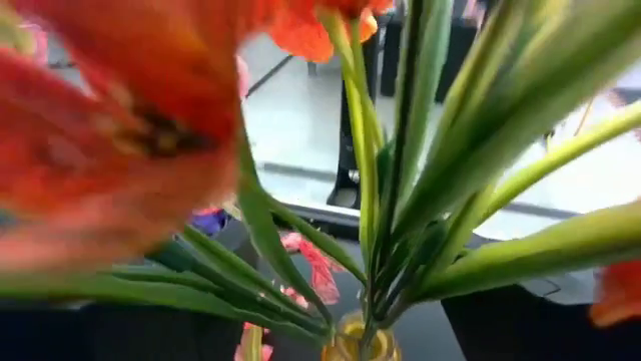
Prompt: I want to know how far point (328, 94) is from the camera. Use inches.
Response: 103.6 inches.

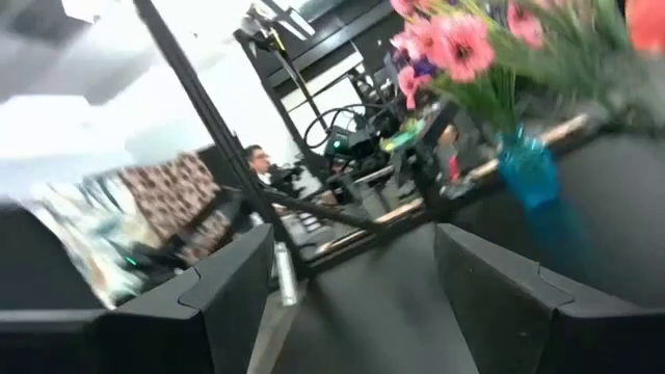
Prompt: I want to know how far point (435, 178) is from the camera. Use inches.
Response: 29.5 inches.

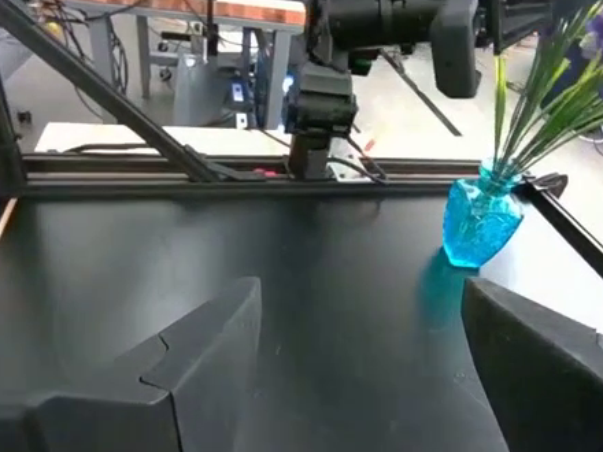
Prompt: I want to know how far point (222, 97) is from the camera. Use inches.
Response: 94.8 inches.

